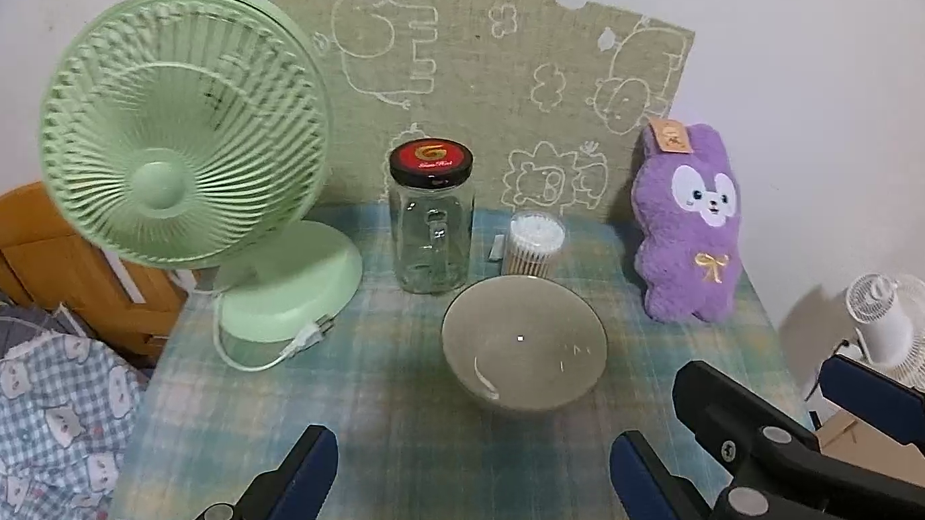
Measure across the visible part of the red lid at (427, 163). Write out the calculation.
Actual span: about 7.0 cm
Opposite edges: (389, 163), (472, 163)
Apparent span = 472 - 389 = 83 px
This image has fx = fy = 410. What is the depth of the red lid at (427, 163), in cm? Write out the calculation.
Depth = focal length * actual span / apparent span = 410 * 7.0 / 83 = 34.6 cm
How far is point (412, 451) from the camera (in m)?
0.318
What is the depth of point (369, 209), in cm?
49.7
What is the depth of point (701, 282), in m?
0.389
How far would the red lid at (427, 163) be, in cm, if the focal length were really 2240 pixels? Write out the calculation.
Depth = focal length * actual span / apparent span = 2240 * 7.0 / 83 = 188.9 cm
